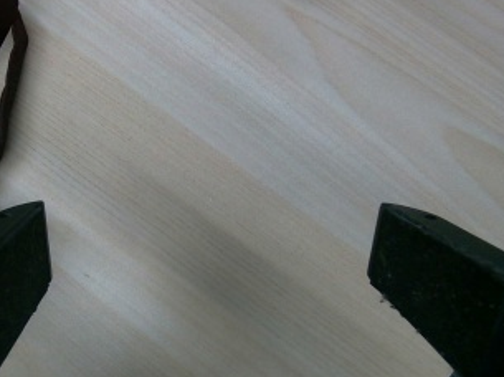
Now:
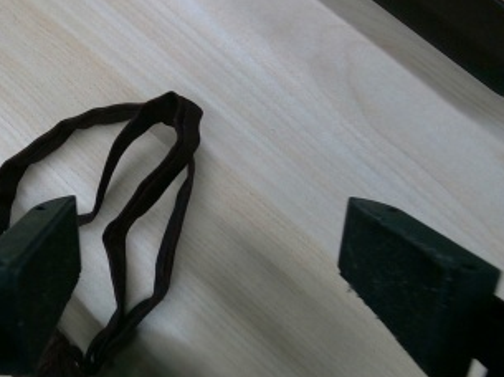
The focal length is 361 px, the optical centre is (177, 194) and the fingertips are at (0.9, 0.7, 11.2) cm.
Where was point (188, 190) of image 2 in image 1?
[19, 58]
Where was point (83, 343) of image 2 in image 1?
out of view
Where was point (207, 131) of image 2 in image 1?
[33, 4]
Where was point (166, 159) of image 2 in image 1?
out of view
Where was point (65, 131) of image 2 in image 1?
out of view
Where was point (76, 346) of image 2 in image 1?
out of view
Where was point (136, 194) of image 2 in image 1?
out of view
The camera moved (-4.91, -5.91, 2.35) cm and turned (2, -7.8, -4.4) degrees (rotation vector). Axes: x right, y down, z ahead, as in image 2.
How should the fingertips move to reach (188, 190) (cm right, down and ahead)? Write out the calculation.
Match in image 1: (19, 58)
Lens distortion: small
With the camera's turn undone = (19, 58) rotated by (-2, 7.8, 4.4) degrees = (86, 69)
Parallax in y = 69 − 190 = -121 px
Pixels from centre = 69 − 194 = -125 px
Depth = (focal length × move down − pixels from centre × move ahead) ÷ parallax = (361 × (-5.91) − (-125) × 2.35) ÷ (-121) = (-2133.51 − (-293.75)) ÷ (-121) = -1839.76 ÷ (-121) = 15.2 cm
Right of the camera = (x − centre x) × depth ÷ focal length = (188 − 177) × 15.2 ÷ 361 = 0.5 cm
Down from the camera = (y − centre y) × depth ÷ focal length = (190 − 194) × 15.2 ÷ 361 = -0.2 cm
From the fingertips = (right, down, depth) − fingertips = (0.5, -0.2, 15.2) − (0.9, 0.7, 11.2) = (-0.4, -0.9, 4.0) cm
Between the fingers? no
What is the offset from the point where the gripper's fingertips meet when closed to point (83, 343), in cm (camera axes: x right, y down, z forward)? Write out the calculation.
Match in image 1: out of view, so can't triangulate
Estimated depth ≈ 15.1 cm
Right of the camera = (x − centre x) × depth ÷ focal length = (83 − 177) × 15.1 ÷ 361 = -3.9 cm
Down from the camera = (y − centre y) × depth ÷ focal length = (343 − 194) × 15.1 ÷ 361 = 6.2 cm
From the fingertips = (right, down, depth) − fingertips = (-3.9, 6.2, 15.1) − (0.9, 0.7, 11.2) = (-4.8, 5.5, 3.9) cm
Between the fingers? no
